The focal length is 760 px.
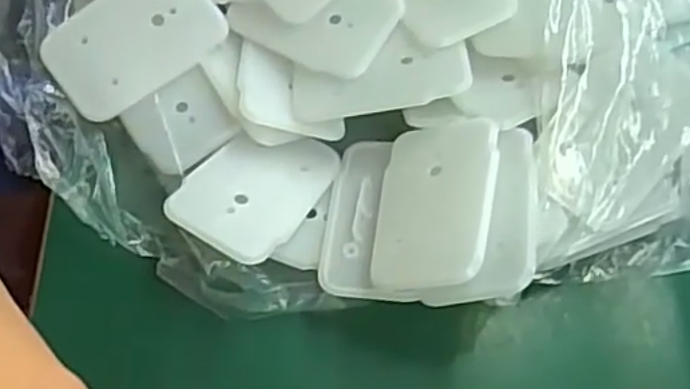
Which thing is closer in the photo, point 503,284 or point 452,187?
point 503,284

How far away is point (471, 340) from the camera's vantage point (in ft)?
0.960

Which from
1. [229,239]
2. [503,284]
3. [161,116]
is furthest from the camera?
[161,116]

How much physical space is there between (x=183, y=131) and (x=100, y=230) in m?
0.050

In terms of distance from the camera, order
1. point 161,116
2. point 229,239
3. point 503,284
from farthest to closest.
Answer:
point 161,116 > point 229,239 > point 503,284

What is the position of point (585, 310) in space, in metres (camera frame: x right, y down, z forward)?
(0.092, 0.045, 0.296)

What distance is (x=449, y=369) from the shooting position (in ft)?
0.954

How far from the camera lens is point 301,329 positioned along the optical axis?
0.291 metres

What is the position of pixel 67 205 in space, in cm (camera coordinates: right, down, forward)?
(-10.4, 0.4, 28.1)

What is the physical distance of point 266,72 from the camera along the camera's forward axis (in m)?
0.305

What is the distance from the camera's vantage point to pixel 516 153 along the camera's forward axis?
0.274m

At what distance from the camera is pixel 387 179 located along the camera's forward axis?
0.944 feet

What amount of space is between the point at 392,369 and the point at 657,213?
0.113 metres

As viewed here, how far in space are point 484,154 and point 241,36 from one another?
114mm

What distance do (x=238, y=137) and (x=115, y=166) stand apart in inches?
2.04

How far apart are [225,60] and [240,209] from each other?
6.8 cm

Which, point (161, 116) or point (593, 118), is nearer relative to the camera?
point (593, 118)

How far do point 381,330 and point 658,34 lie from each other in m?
0.150

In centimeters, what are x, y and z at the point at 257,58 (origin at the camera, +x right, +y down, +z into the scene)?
(-3.6, -5.6, 30.9)

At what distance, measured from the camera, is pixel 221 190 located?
28.2cm

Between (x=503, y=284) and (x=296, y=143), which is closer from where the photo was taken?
(x=503, y=284)

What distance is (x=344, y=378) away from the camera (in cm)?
29.0

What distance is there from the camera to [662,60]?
0.280 metres
